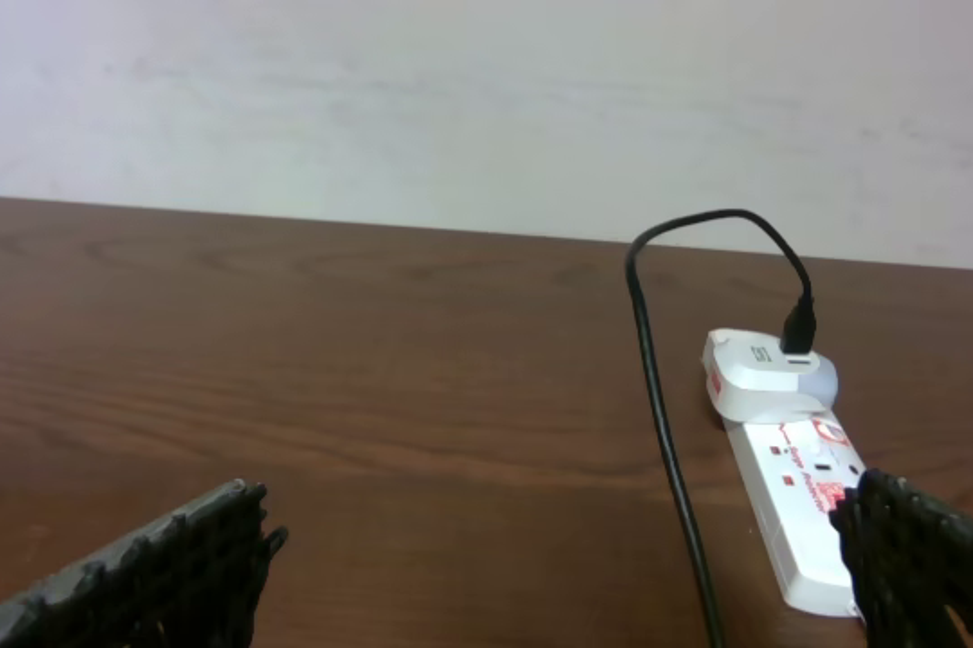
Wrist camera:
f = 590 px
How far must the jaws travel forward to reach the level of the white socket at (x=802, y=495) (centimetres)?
about 15.1 centimetres
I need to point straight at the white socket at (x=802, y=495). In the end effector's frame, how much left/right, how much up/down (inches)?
right: 5.0 inches, then down: 4.9 inches
